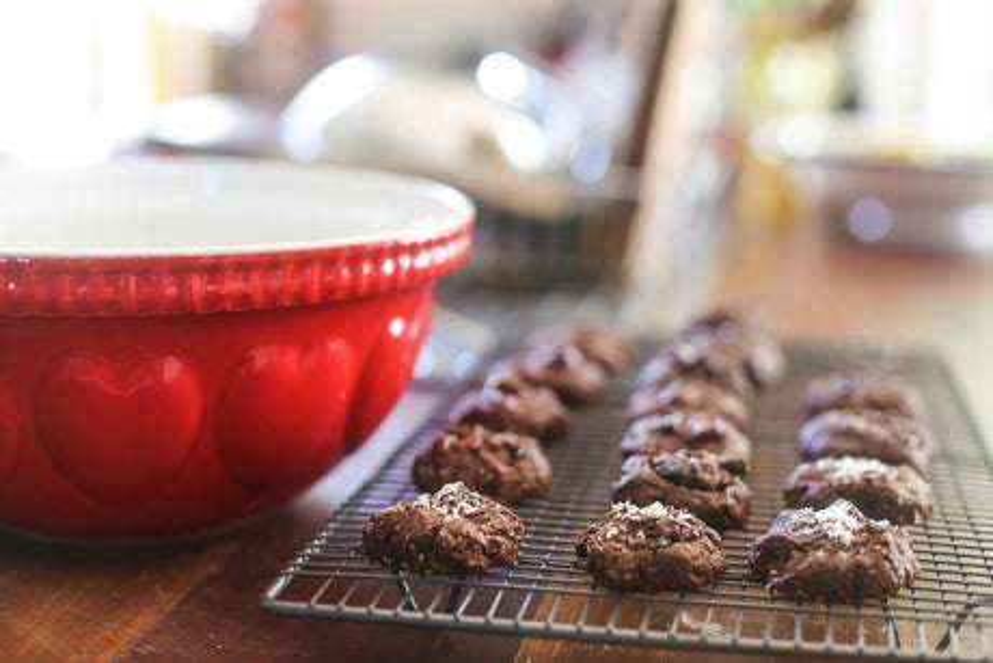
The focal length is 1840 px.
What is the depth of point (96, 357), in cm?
65.3
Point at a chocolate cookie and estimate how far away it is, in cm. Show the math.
Location: (834, 556)
Endpoints: (752, 551), (916, 560)
Size in the image = sqrt((916 - 752)**2 + (560 - 551)**2) = 164 px
Real size ~ 5.7 cm
Depth = focal length * real size / size in the image = 1840 * 5.7 / 164 = 64.0 cm
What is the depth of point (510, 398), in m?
0.819
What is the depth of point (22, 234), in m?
0.792
